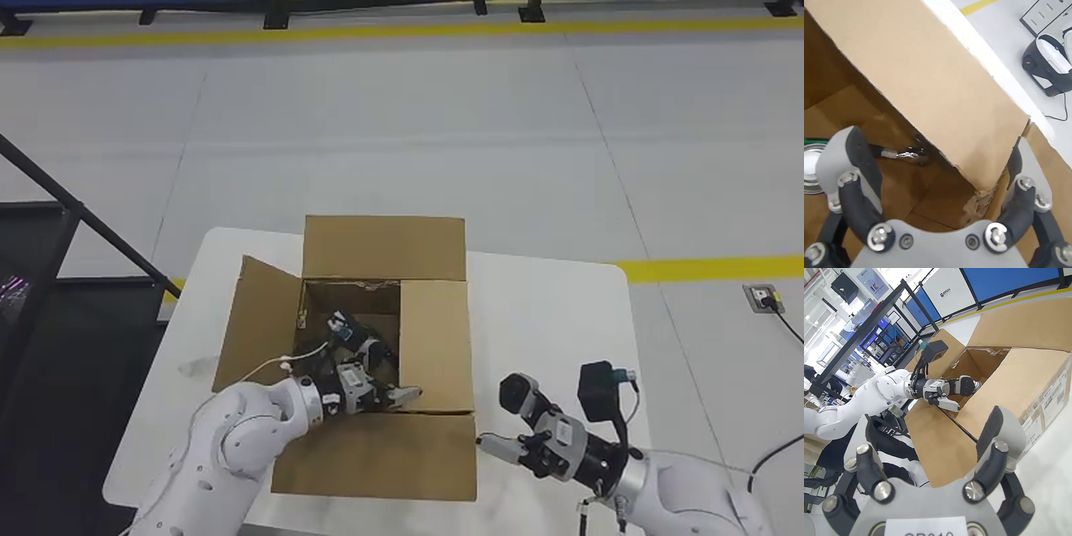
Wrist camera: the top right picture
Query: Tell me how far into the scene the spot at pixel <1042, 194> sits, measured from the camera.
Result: Maybe 7.9 cm.
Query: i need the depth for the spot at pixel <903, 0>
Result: About 16.2 cm from the camera.
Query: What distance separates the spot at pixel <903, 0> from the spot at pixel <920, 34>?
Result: The distance is about 4.6 cm.
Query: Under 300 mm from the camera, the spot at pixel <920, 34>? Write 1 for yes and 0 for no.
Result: 1
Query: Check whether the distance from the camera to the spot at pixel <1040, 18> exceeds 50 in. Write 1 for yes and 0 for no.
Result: 1
